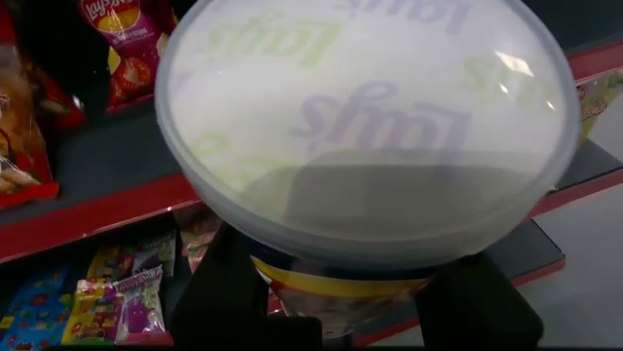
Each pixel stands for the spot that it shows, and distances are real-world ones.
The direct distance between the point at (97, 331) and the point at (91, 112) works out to 0.495 m.
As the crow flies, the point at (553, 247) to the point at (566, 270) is 0.105 m.
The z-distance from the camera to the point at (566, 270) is 1.111 m.
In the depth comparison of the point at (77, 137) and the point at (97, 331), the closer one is the point at (77, 137).
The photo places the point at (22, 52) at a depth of 0.435 m.
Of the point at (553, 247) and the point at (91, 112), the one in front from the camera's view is the point at (91, 112).
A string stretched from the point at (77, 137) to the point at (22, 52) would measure 0.137 m.
